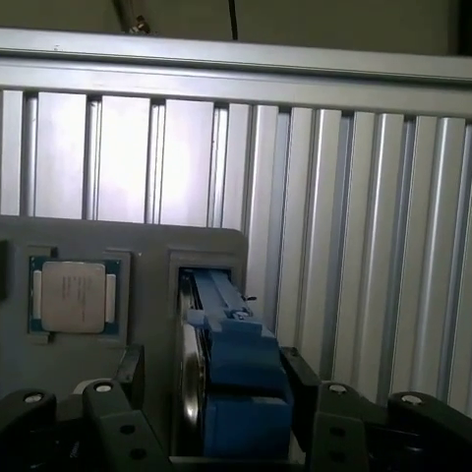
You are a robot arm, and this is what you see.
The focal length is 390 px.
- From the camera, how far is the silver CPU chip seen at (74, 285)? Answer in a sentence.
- The z-distance from the camera to the silver CPU chip seen at (74, 285) is 22.2 cm.
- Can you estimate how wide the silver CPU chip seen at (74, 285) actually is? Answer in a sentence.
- The real width of the silver CPU chip seen at (74, 285) is roughly 3.7 cm.
